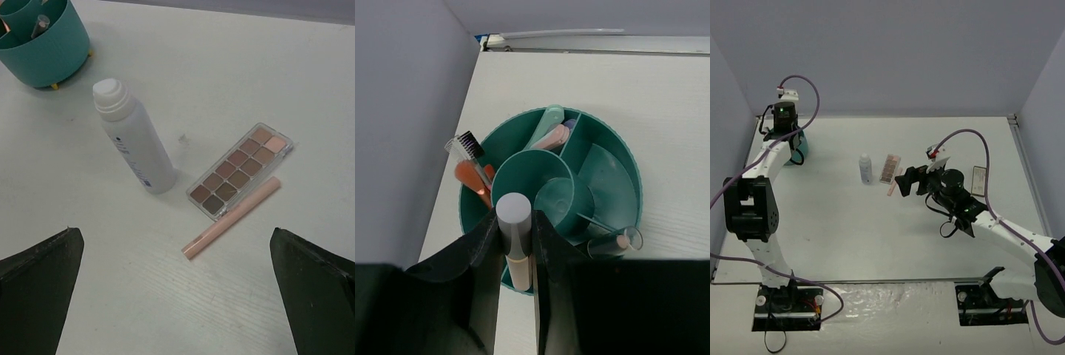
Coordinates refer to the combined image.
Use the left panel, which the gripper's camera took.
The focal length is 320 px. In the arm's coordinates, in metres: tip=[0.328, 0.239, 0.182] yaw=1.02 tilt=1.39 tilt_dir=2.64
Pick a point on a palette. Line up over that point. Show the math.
Palette: at (239, 170)
Where the gripper would land: (223, 306)
Error right in the image ≈ 0.031 m
Error up in the image ≈ 0.148 m
Image right, in the arm's axes = (cos(yaw), sin(yaw)) = (cos(1.02), sin(1.02)) = (0.523, 0.852)
Image up, in the arm's axes = (-sin(yaw), cos(yaw)) = (-0.852, 0.523)
Move = error right × image right + error up × image up = 0.031 × (0.523, 0.852) + 0.148 × (-0.852, 0.523) = (-0.110, 0.104) m
New position = tip + move = (0.328, 0.239) + (-0.110, 0.104) = (0.218, 0.343) m
Length of the move = √((-0.110)² + 0.104²) = 0.151 m
Lined up before moving (within 0.02 m)? 0.151 ≥ 0.02, so no
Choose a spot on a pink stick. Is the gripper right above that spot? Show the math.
Pink stick: at (232, 218)
Where the gripper would land: (223, 306)
Error right in the image ≈ 0.018 m
Error up in the image ≈ 0.087 m
Image right, in the arm's axes = (cos(yaw), sin(yaw)) = (cos(1.02), sin(1.02)) = (0.523, 0.852)
Image up, in the arm's axes = (-sin(yaw), cos(yaw)) = (-0.852, 0.523)
Move = error right × image right + error up × image up = 0.018 × (0.523, 0.852) + 0.087 × (-0.852, 0.523) = (-0.065, 0.061) m
New position = tip + move = (0.328, 0.239) + (-0.065, 0.061) = (0.263, 0.300) m
Length of the move = √((-0.065)² + 0.061²) = 0.089 m
Lined up (within 0.02 m)? 0.089 ≥ 0.02, so no
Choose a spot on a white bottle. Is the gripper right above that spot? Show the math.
White bottle: at (133, 136)
Where the gripper would land: (223, 306)
Error right in the image ≈ -0.059 m
Error up in the image ≈ 0.134 m
Image right, in the arm's axes = (cos(yaw), sin(yaw)) = (cos(1.02), sin(1.02)) = (0.523, 0.852)
Image up, in the arm's axes = (-sin(yaw), cos(yaw)) = (-0.852, 0.523)
Move = error right × image right + error up × image up = -0.059 × (0.523, 0.852) + 0.134 × (-0.852, 0.523) = (-0.145, 0.020) m
New position = tip + move = (0.328, 0.239) + (-0.145, 0.020) = (0.183, 0.259) m
Length of the move = √((-0.145)² + 0.020²) = 0.146 m
Lined up (within 0.02 m)? 0.146 ≥ 0.02, so no
